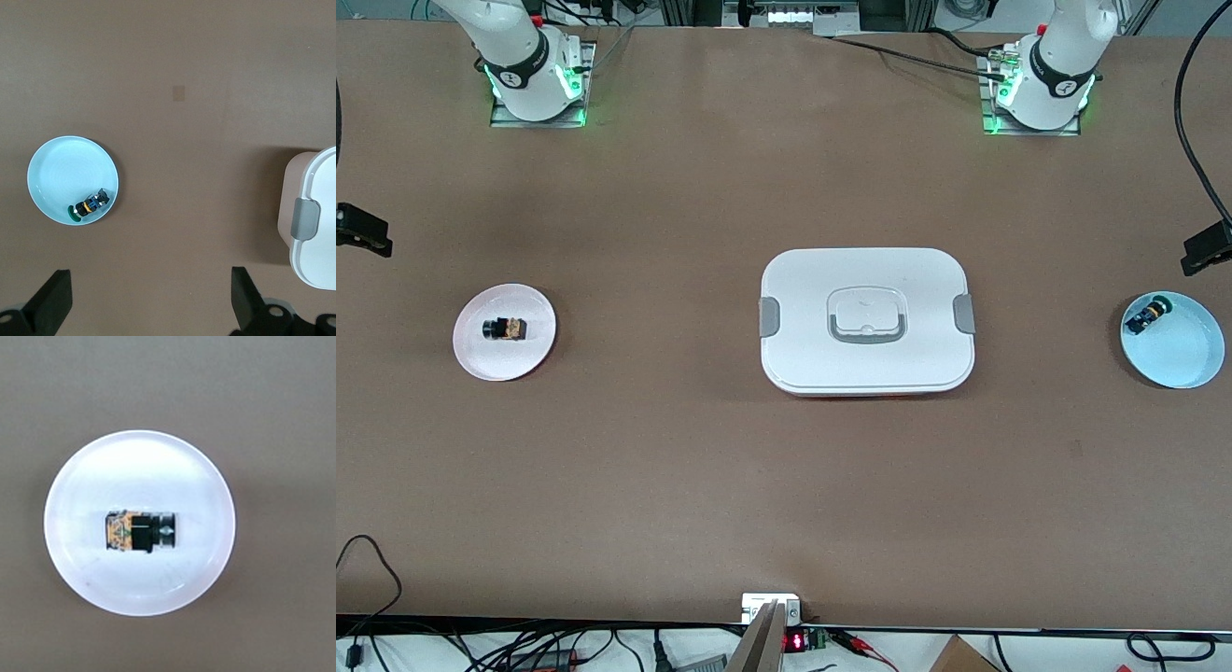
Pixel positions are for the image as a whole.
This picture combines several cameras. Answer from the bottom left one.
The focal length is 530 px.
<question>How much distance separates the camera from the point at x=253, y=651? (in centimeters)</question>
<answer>55.2 cm</answer>
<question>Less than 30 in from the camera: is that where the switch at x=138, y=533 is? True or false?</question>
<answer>true</answer>
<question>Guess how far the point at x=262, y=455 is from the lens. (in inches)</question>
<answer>20.3 in</answer>
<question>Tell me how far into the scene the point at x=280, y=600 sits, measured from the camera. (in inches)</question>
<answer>21.3 in</answer>
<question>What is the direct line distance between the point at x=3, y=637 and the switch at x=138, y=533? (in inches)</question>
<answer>7.5 in</answer>
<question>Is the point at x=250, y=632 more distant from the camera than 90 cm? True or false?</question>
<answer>false</answer>
